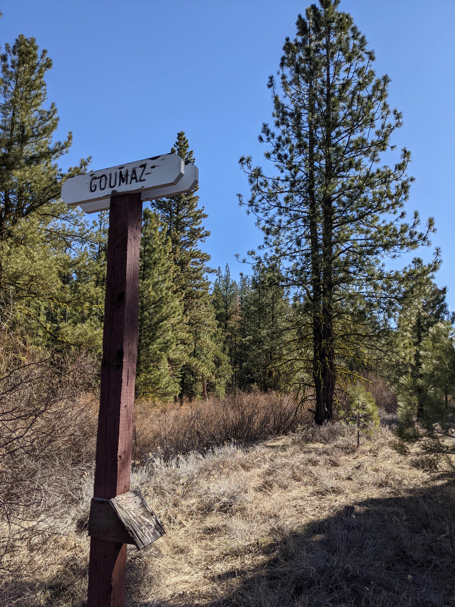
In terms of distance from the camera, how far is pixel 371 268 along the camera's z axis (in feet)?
26.7

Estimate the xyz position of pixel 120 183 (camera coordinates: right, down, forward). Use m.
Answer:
(-0.75, -0.84, 2.72)

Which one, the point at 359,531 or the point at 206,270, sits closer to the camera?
the point at 359,531

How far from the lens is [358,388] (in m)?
7.62

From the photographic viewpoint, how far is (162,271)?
51.3 feet

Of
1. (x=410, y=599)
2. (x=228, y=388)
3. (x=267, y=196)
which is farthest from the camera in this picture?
(x=228, y=388)

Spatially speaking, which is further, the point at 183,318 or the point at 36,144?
the point at 183,318

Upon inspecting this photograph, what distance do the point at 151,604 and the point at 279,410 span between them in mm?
7108

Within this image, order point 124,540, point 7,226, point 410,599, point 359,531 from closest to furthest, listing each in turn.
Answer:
point 124,540
point 410,599
point 359,531
point 7,226

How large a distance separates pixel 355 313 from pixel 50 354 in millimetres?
7212

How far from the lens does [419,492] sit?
4.85m

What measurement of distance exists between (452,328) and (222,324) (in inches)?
1166

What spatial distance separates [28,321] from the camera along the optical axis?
11.1m

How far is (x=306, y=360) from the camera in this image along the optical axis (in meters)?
8.95

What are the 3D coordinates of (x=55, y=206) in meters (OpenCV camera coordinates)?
(-5.07, -2.86, 11.55)

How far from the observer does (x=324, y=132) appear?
877cm

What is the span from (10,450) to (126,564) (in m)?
1.64

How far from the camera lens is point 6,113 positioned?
448 inches

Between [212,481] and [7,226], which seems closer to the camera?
[212,481]

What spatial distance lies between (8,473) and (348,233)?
7.56 metres

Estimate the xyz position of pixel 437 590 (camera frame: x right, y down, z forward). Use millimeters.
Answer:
(1582, 2159, 2947)

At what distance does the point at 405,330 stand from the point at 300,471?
14.1 ft

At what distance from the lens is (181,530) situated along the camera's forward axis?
412 cm
